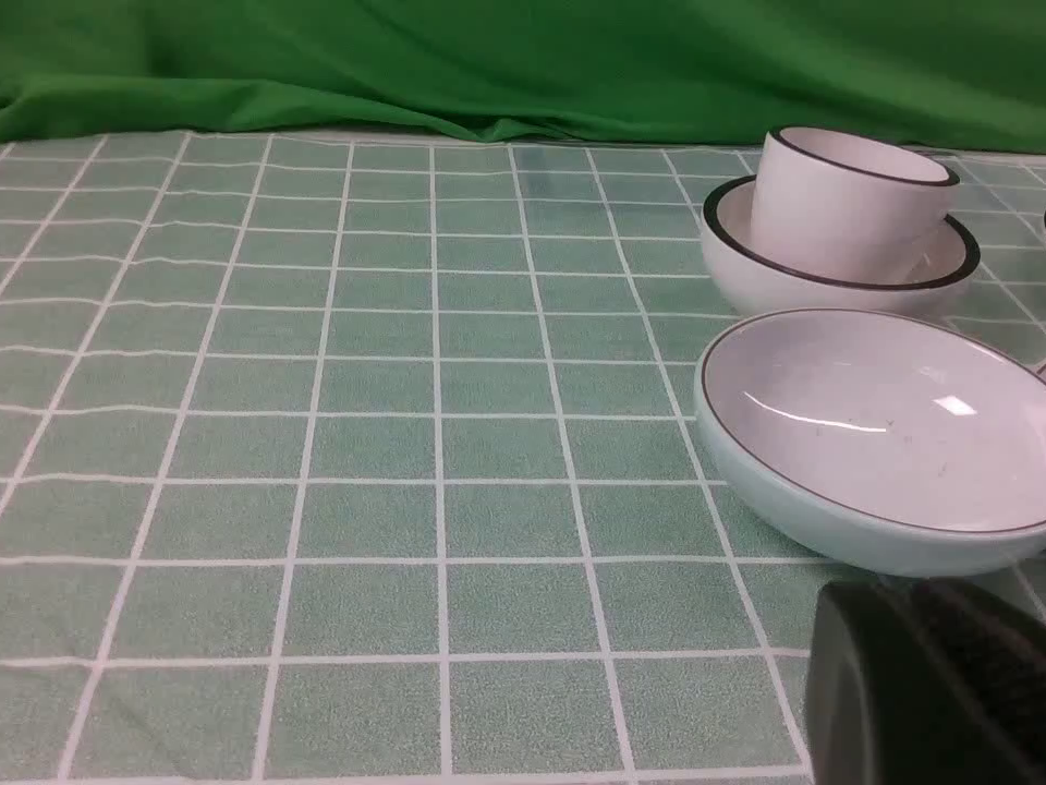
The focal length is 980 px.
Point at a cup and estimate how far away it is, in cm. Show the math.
Pixel: (852, 194)
Opposite edges: (756, 186), (937, 228)
Apparent size = √((937 − 756)² + (228 − 186)²) = 186 px
Physical size ≈ 7.2 cm
Depth = focal length × physical size ÷ apparent size = 980 × 7.2 ÷ 186 = 37.9 cm
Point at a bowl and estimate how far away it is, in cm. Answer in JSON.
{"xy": [900, 448], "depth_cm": 37.1}
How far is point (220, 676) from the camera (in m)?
0.272
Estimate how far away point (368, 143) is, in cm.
59.6
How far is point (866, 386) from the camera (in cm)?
38.1
